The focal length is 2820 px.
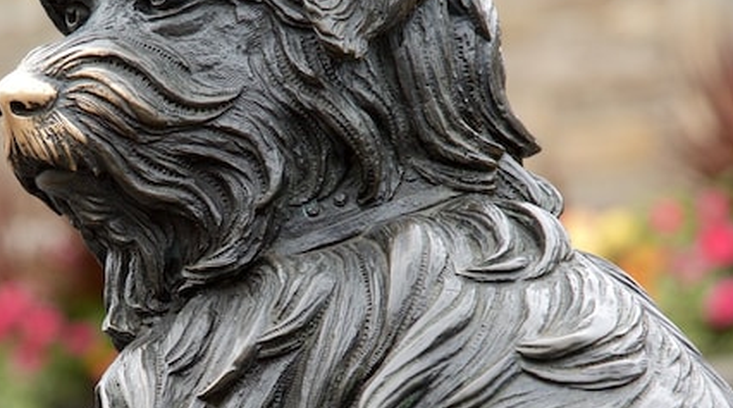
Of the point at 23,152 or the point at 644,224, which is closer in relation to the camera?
the point at 23,152

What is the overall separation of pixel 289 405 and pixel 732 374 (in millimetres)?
6074

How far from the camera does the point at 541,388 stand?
2.61 m

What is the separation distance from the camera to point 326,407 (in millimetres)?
2633

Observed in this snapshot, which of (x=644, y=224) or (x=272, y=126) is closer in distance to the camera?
(x=272, y=126)

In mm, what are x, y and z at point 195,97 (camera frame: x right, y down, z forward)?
(-164, -103, 2704)

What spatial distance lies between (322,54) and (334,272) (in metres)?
0.21

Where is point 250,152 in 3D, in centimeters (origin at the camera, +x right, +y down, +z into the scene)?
(-11, -5, 272)

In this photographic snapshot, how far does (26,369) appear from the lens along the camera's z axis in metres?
9.73

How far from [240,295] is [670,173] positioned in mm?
7014

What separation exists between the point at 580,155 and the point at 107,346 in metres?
1.86

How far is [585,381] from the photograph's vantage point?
2611mm

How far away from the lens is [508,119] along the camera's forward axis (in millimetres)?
2814

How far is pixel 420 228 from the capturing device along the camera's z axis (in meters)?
2.71

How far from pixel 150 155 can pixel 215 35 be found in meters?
0.14

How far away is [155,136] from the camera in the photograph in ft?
8.83

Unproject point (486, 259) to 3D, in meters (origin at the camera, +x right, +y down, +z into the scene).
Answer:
(0.11, 0.05, 2.69)

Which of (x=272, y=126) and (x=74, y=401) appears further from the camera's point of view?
(x=74, y=401)

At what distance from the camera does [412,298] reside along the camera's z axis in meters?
2.65

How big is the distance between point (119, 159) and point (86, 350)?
275 inches

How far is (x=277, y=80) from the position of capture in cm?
273
